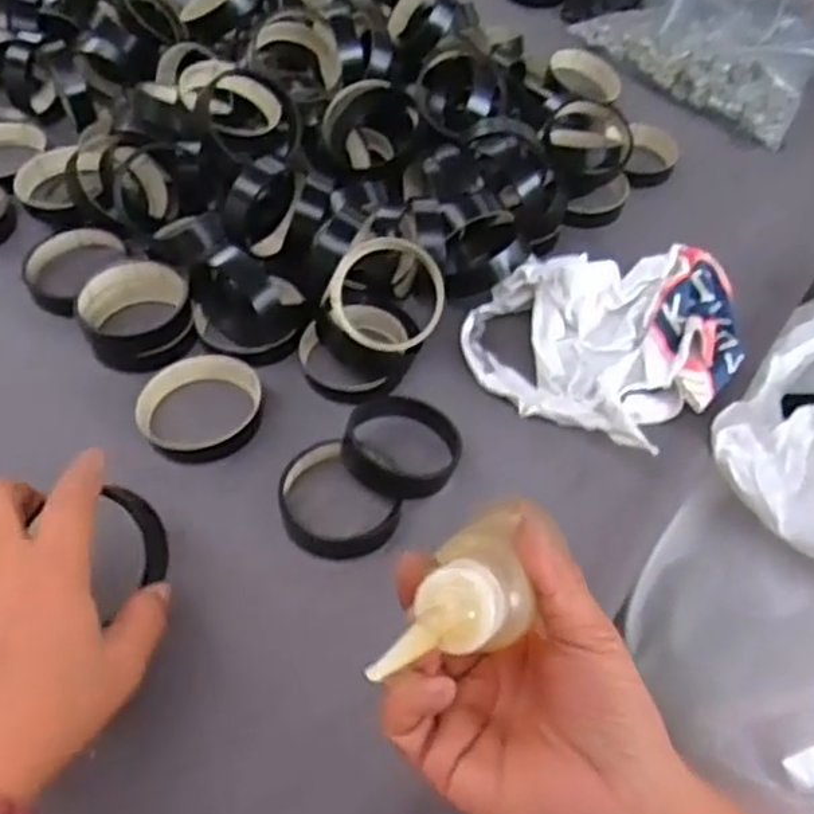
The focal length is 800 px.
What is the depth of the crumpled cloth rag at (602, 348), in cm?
52.1
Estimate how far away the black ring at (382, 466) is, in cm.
46.4
